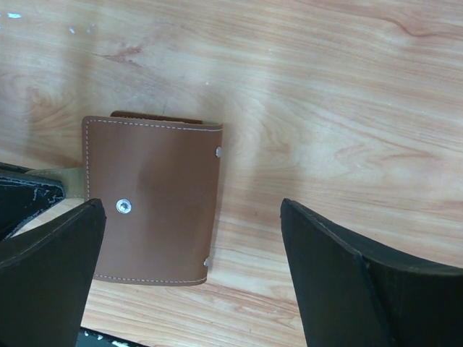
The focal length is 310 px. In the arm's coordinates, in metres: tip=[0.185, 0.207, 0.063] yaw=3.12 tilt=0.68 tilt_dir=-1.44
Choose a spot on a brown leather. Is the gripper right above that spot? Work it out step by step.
Brown leather: pixel (151, 160)
Spot straight below the gripper: (190, 190)
Gap right in the image ≈ -0.021 m
Gap up in the image ≈ 0.019 m
Image right, in the arm's axes = (cos(yaw), sin(yaw)) = (cos(3.12), sin(3.12)) = (-1.000, 0.022)
Image up, in the arm's axes = (-sin(yaw), cos(yaw)) = (-0.022, -1.000)
Move = gap right · image right + gap up · image up = -0.021 · (-1.000, 0.022) + 0.019 · (-0.022, -1.000) = (0.021, -0.019) m
Goal = tip + move = (0.185, 0.207) + (0.021, -0.019) = (0.206, 0.188) m
Distance to move = √(0.021² + (-0.019)²) = 0.028 m
Lined up (within 0.02 m)? 0.028 ≥ 0.02, so no
